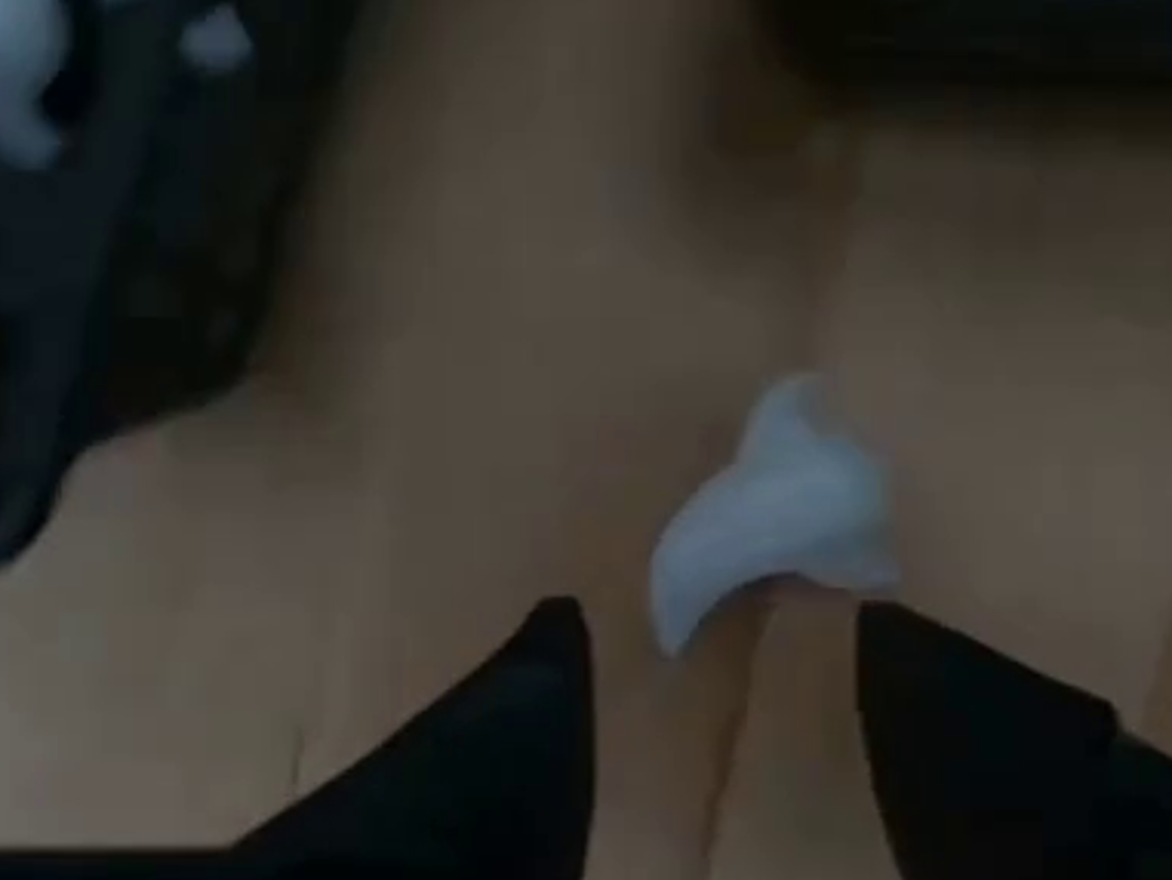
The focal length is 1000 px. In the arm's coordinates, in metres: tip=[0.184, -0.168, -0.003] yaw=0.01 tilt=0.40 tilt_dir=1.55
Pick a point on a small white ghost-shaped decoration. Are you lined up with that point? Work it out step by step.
Small white ghost-shaped decoration: pixel (782, 518)
Spot straight below the gripper: (741, 652)
Gap right in the picture ≈ 0.004 m
Gap up in the picture ≈ 0.016 m
Picture right, in the arm's axes = (cos(yaw), sin(yaw)) = (cos(0.01), sin(0.01)) = (1.000, 0.010)
Picture up, in the arm's axes = (-sin(yaw), cos(yaw)) = (-0.010, 1.000)
Move = gap right × picture right + gap up × picture up = 0.004 × (1.000, 0.010) + 0.016 × (-0.010, 1.000) = (0.004, 0.016) m
Goal = tip + move = (0.184, -0.168) + (0.004, 0.016) = (0.188, -0.152) m
Length of the move = √(0.004² + 0.016²) = 0.016 m
Lined up (within 0.02 m)? 0.016 < 0.02, so yes
